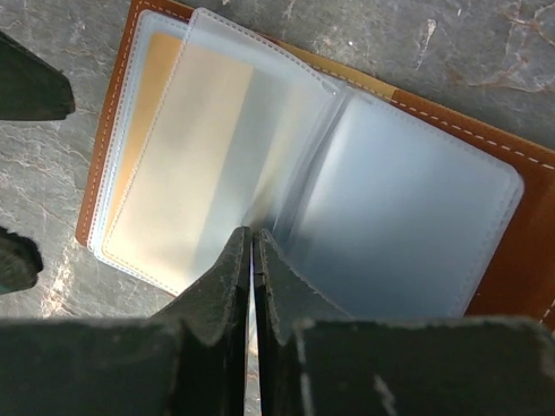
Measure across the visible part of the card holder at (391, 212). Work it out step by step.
Actual span ≈ 12.9 cm
Edge pixels: (117, 117), (472, 290)
Apparent span = sqrt((472 - 117)^2 + (290 - 117)^2) = 395 px
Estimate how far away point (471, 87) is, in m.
0.12
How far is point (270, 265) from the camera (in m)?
0.11
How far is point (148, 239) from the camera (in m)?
0.16
